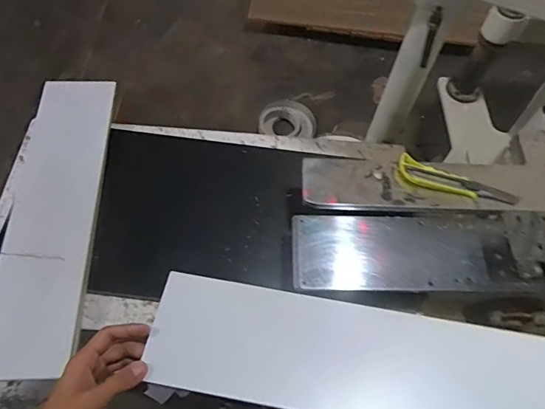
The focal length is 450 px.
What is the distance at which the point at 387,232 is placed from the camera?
28.42 inches

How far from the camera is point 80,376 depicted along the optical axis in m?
0.486

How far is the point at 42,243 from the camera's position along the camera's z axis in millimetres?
826

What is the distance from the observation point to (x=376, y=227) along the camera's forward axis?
28.54 inches

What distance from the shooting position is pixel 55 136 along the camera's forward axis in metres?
0.847

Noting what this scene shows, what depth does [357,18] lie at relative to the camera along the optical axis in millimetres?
2013

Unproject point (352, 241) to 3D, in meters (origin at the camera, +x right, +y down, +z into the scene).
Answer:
(0.128, 0.059, 0.715)

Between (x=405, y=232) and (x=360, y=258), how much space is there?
3.37 inches

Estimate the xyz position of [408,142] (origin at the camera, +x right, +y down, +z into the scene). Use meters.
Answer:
(0.595, -0.274, 1.963)

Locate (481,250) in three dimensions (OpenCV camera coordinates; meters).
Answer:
(0.337, 0.075, 0.722)

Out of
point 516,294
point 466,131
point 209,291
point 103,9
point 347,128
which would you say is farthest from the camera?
point 103,9

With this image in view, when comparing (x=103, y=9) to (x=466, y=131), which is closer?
(x=466, y=131)

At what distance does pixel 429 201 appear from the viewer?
2.377 feet

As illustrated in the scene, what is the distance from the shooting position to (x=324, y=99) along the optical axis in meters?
2.003

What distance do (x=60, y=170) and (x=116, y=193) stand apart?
116 millimetres

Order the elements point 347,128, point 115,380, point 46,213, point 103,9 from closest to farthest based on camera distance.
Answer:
point 115,380 → point 46,213 → point 347,128 → point 103,9

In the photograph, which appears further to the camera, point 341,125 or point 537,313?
point 341,125

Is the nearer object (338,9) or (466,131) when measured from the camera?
(466,131)

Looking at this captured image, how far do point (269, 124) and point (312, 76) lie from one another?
449mm

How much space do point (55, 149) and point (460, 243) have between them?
739 mm

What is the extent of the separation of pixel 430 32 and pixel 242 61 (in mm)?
1608

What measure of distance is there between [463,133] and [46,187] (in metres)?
1.066

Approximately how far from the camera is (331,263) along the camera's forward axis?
2.285ft
